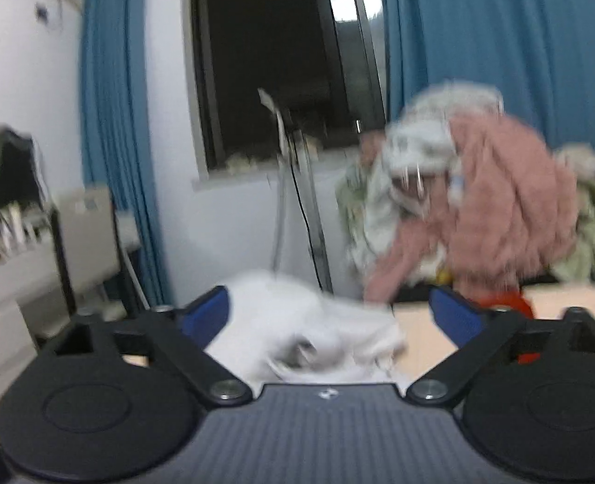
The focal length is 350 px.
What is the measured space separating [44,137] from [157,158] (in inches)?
26.87

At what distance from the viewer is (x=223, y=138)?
5.783 ft

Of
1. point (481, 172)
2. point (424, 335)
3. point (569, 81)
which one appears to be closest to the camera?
point (424, 335)

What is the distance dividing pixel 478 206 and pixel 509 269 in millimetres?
203

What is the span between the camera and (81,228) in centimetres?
111.1

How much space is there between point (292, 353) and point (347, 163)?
4.085 feet

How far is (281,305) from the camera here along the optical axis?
0.438 meters

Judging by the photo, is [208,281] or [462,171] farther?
[208,281]

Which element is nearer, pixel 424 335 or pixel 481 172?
pixel 424 335

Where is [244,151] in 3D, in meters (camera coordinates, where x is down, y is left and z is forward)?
(-0.473, 0.285, 1.759)

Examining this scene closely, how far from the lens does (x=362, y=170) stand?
124.8 cm

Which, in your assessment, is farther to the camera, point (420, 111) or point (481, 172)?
point (420, 111)

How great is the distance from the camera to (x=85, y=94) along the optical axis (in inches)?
62.03

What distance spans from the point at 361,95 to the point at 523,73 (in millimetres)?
813

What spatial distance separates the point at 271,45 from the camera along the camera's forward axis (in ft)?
5.180

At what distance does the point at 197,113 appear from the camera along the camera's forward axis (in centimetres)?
168.6

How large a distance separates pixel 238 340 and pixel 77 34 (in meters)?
2.158

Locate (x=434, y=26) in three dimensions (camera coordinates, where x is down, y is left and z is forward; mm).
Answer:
(-941, -591, 1210)

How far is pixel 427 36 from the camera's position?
1.232 meters

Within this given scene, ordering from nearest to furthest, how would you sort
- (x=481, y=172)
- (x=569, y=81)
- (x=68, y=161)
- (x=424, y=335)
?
(x=424, y=335), (x=481, y=172), (x=569, y=81), (x=68, y=161)

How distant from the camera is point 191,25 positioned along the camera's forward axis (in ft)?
5.186

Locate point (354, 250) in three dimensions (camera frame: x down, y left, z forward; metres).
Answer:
(0.029, -0.195, 1.174)

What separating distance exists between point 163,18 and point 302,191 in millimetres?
1326
